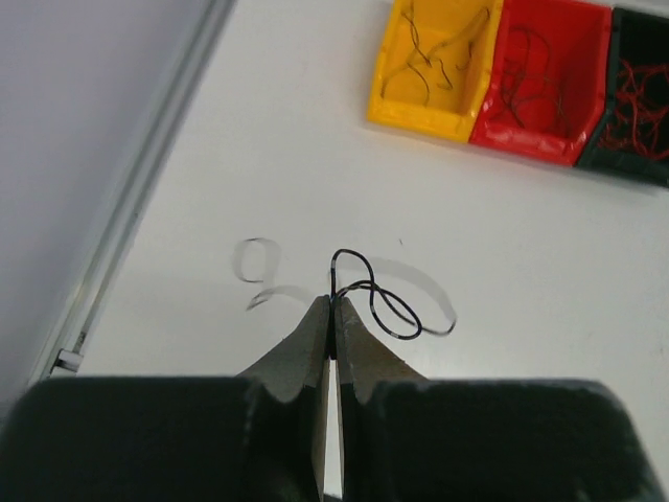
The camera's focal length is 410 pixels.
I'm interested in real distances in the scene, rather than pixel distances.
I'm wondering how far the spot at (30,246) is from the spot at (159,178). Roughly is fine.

Just about 15 centimetres.

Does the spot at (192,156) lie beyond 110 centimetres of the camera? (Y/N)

N.

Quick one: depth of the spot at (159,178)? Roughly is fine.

48 centimetres or so.

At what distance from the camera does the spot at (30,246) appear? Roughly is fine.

42 centimetres, roughly.

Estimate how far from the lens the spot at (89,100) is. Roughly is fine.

Estimated at 44 centimetres.

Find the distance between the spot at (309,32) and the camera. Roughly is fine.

53 centimetres from the camera.

